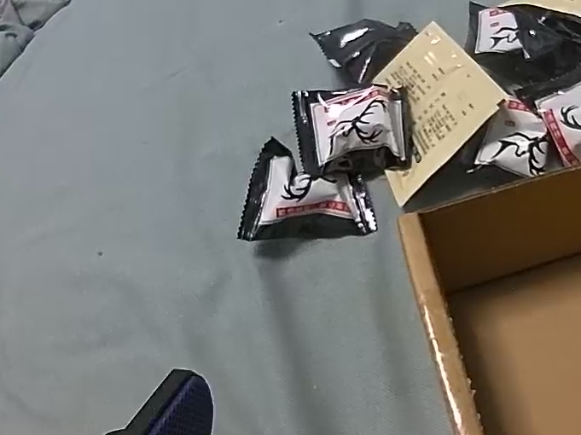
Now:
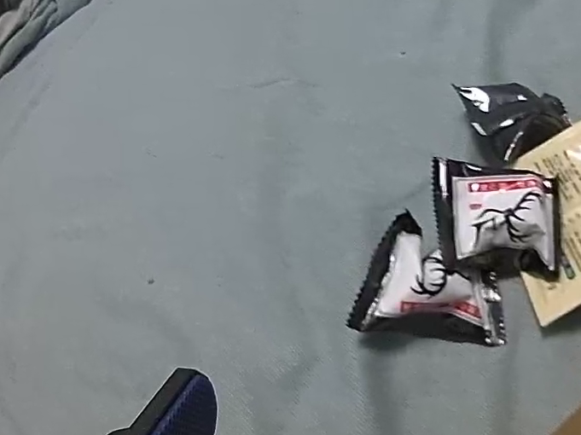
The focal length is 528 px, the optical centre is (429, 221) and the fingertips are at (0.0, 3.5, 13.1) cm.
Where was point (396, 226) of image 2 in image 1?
[267, 152]
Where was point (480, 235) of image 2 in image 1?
[334, 143]
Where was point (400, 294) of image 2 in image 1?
[274, 204]
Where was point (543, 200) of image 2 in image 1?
[389, 105]
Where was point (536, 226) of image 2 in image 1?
[380, 125]
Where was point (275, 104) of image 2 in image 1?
[181, 89]
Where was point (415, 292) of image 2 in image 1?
[285, 198]
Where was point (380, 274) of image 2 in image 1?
[259, 192]
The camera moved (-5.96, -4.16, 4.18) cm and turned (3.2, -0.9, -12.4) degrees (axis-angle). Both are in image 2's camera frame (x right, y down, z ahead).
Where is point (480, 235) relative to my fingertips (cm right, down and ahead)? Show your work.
Same point in image 1: (334, 143)
Lens distortion: small
With the camera's turn undone = (334, 143) rotated by (-3.2, 0.9, 12.4) degrees = (359, 155)
Shift in x = 359 - 480 = -121 px
Pixels from centre = 359 - 429 = -70 px
Depth = (focal length · move right - pixels from centre · move ahead) / shift = (528 · (-5.96) - (-70) · 4.18) / (-121) = (-3146.88 - (-292.6)) / (-121) = -2854.28 / (-121) = 23.6 cm
Right of the camera = (x - centre x) · depth / focal length = (480 - 429) · 23.6 / 528 = 2.3 cm
Down from the camera = (y - centre y) · depth / focal length = (235 - 221) · 23.6 / 528 = 0.6 cm
Offset = (right, down, depth) - fingertips = (2.3, 0.6, 23.6) - (0.0, 3.5, 13.1) = (2.3, -2.9, 10.5) cm
Between the fingers? no
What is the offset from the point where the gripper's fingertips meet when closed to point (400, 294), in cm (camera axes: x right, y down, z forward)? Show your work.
Same point in image 1: (274, 204)
Lens distortion: small
With the camera's turn undone = (274, 204) rotated by (-3.2, 0.9, 12.4) degrees = (287, 201)
Shift in x = 287 - 400 = -113 px
Pixels from centre = 287 - 429 = -142 px
Depth = (focal length · move right - pixels from centre · move ahead) / shift = (528 · (-5.96) - (-142) · 4.18) / (-113) = (-3146.88 - (-593.56)) / (-113) = -2553.32 / (-113) = 22.6 cm
Right of the camera = (x - centre x) · depth / focal length = (400 - 429) · 22.6 / 528 = -1.2 cm
Down from the camera = (y - centre y) · depth / focal length = (294 - 221) · 22.6 / 528 = 3.1 cm
Offset = (right, down, depth) - fingertips = (-1.2, 3.1, 22.6) - (0.0, 3.5, 13.1) = (-1.2, -0.4, 9.5) cm
Between the fingers? no
